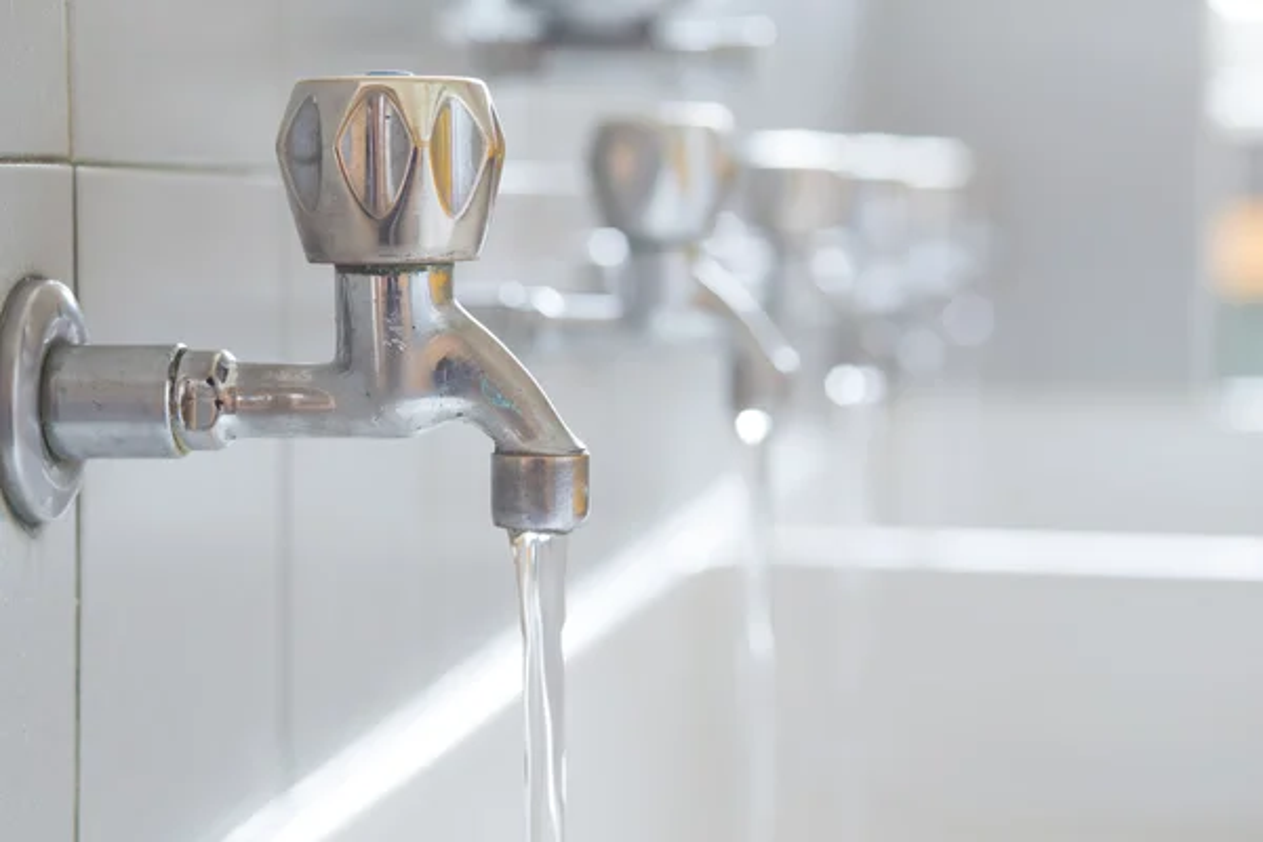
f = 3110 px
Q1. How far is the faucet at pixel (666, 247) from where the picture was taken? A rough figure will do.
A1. It's 106 cm away.

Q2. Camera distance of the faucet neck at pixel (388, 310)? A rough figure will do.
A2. It's roughly 68 cm from the lens.

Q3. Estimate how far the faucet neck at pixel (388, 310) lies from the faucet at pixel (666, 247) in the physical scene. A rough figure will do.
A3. Roughly 39 cm.

